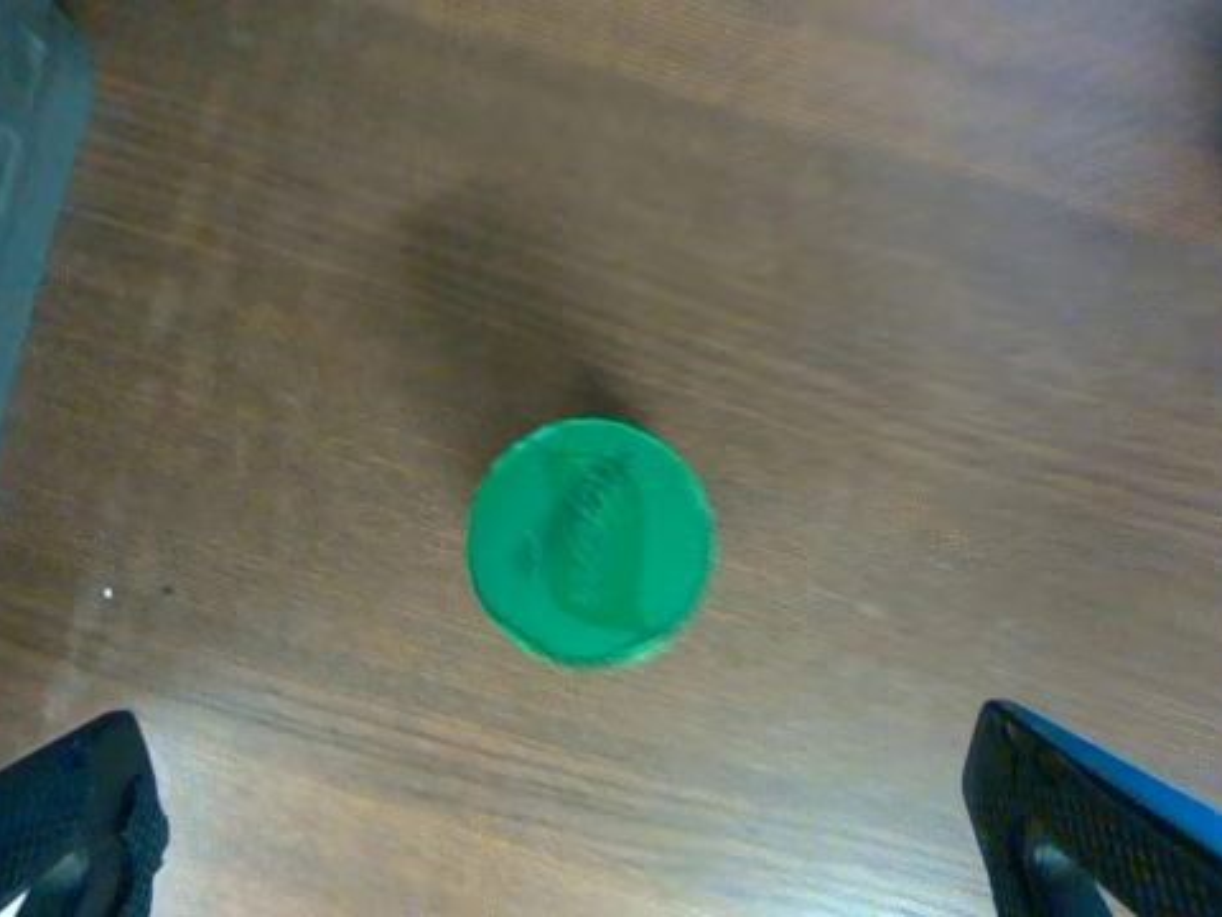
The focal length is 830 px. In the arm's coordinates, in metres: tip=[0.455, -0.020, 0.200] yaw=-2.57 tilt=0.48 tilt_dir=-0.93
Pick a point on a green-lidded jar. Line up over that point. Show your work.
Green-lidded jar: at (589, 531)
Spot straight below the gripper: (578, 598)
Error right in the picture ≈ 0.002 m
Error up in the picture ≈ 0.019 m
Picture right, in the arm's axes = (cos(yaw), sin(yaw)) = (cos(-2.57), sin(-2.57)) = (-0.841, -0.541)
Picture up, in the arm's axes = (-sin(yaw), cos(yaw)) = (0.541, -0.841)
Move = error right × picture right + error up × picture up = 0.002 × (-0.841, -0.541) + 0.019 × (0.541, -0.841) = (0.009, -0.017) m
New position = tip + move = (0.455, -0.020) + (0.009, -0.017) = (0.464, -0.037) m
Length of the move = √(0.009² + (-0.017)²) = 0.019 m
Lined up already (within 0.02 m)? 0.019 < 0.02, so yes
